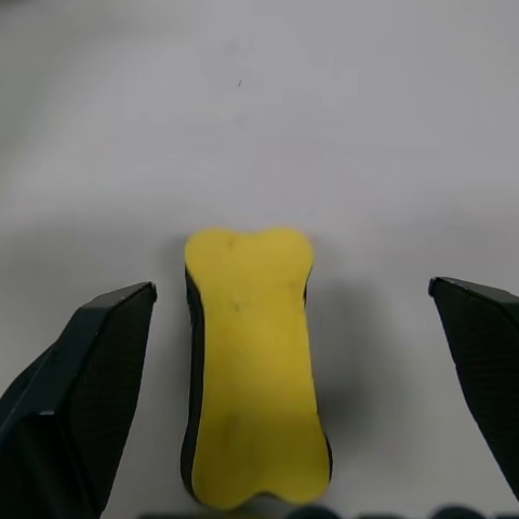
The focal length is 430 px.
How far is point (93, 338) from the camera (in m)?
0.069
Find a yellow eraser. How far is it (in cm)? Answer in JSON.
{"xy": [254, 440], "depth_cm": 9.7}
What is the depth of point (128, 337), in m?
0.083
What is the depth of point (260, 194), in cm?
15.1
